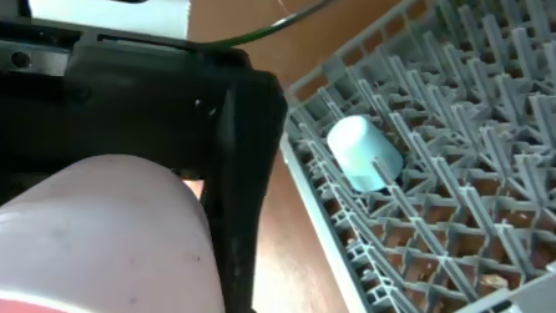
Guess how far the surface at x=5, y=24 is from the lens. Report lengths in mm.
121
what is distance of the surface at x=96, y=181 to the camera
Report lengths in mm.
92
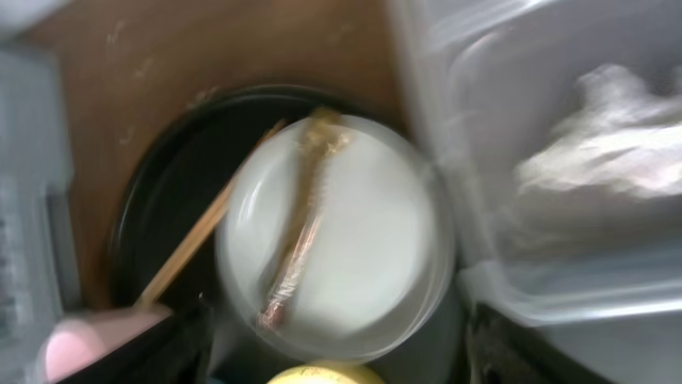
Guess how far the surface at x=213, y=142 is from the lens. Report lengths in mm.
332
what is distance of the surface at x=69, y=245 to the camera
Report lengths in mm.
408
